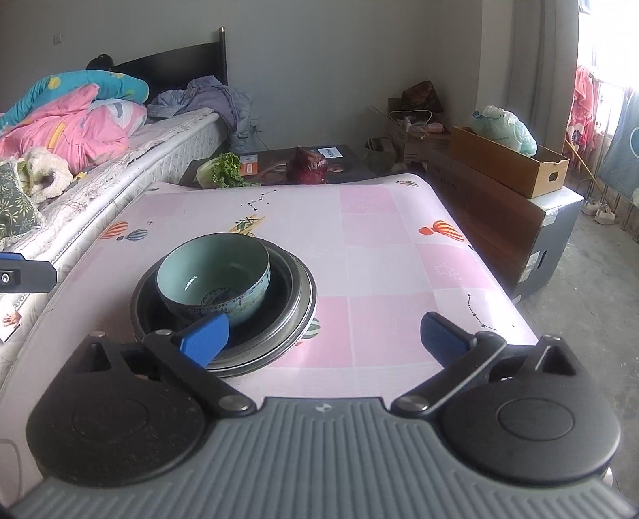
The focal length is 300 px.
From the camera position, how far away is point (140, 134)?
103.4 cm

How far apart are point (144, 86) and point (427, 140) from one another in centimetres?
153.0

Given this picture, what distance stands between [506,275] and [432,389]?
1030 millimetres

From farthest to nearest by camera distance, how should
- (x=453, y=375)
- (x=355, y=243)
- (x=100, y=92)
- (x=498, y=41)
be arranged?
(x=498, y=41), (x=100, y=92), (x=355, y=243), (x=453, y=375)

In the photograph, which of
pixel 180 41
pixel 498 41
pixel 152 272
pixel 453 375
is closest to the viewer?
pixel 453 375

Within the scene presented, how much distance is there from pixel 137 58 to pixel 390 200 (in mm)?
2106

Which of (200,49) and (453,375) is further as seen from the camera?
(200,49)

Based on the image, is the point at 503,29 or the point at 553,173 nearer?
the point at 553,173

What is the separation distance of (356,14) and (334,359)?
6.547 feet

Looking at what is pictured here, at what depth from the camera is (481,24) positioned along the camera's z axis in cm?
97.8

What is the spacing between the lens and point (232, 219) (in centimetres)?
50.5

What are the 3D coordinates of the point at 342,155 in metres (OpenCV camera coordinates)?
(0.073, -0.332, 0.932)

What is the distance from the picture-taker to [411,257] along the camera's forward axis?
411 millimetres

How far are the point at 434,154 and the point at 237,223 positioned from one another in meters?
0.920

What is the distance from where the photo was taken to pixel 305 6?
139.9cm

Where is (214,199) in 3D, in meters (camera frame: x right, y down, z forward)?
(-0.207, -0.118, 0.570)

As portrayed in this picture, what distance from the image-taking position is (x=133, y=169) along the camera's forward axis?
2.394 ft

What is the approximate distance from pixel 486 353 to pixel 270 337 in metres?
0.187

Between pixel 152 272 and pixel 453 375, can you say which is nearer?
pixel 453 375

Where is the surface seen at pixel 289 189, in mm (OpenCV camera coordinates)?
(-60, -140, 592)

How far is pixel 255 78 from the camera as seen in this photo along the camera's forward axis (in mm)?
1678

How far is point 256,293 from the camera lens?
0.873 ft

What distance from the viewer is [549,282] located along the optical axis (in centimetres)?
103.7
